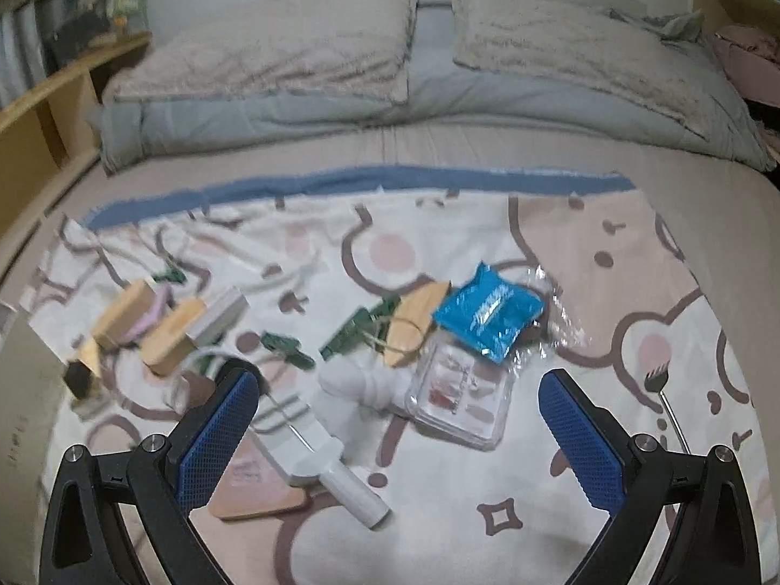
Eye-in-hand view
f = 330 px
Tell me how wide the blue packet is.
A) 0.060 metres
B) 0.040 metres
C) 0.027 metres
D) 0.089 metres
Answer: A
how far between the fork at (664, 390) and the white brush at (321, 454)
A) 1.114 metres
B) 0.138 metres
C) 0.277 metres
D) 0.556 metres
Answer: C
